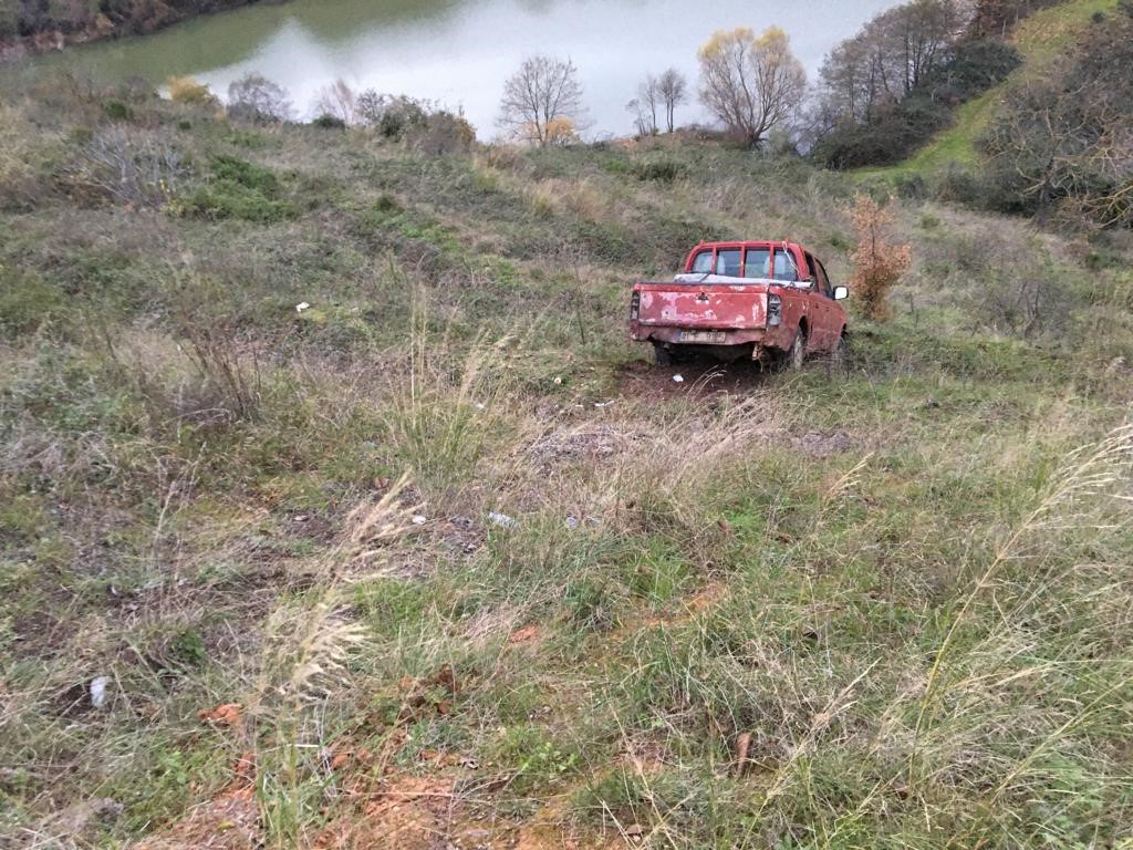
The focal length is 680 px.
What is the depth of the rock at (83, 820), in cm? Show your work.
Edge pixels: (33, 845), (122, 804)
True span ≈ 27.9 cm
Span in pixels = √((122 − 33)² + (845 − 804)²) = 98 px
Depth = focal length × true span / span in pixels = 680 × 27.9 / 98 = 193.6 cm
